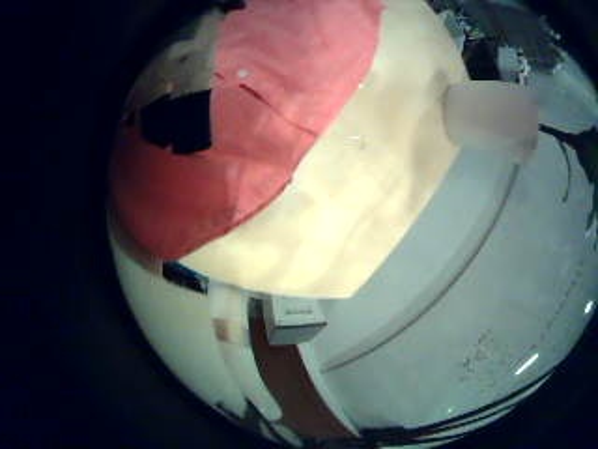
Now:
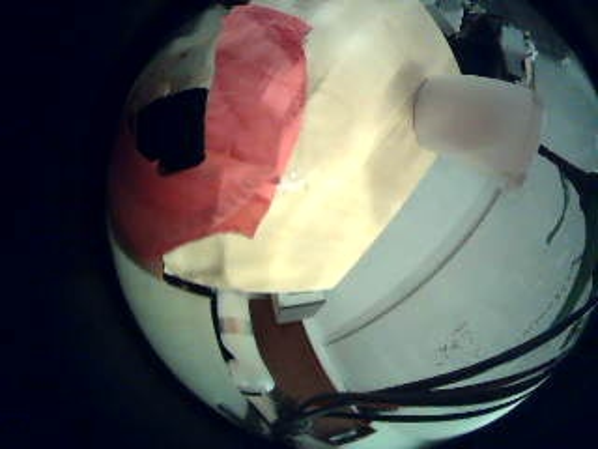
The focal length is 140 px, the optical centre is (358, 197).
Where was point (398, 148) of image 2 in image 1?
[432, 136]
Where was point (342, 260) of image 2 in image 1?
[370, 257]
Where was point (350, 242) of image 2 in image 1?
[383, 232]
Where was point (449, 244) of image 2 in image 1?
[464, 252]
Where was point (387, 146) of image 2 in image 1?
[425, 132]
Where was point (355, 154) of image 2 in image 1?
[404, 130]
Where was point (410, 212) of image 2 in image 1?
[422, 224]
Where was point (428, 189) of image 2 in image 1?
[439, 201]
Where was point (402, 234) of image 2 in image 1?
[415, 247]
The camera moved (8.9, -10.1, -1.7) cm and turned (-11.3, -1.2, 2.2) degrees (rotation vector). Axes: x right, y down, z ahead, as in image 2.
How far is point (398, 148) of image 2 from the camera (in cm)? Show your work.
Match in image 1: (432, 136)
Lens distortion: too large to triangulate
Depth ≈ 26.2 cm
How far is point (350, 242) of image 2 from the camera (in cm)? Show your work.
Match in image 1: (383, 232)
Lens distortion: small
With the camera's turn undone = (383, 232) rotated by (11.3, 1.2, -2.2) degrees = (386, 203)
Disparity in y = 203 - 242 = -39 px
Pixels from centre = 203 - 197 = 6 px
Depth = (focal length × move down - pixels from centre × move ahead) / disparity = (140 × (-10.1) - 6 × (-1.7)) / (-39) = (-1414 - (-10.2)) / (-39) = -1403.8 / (-39) = 36.0 cm
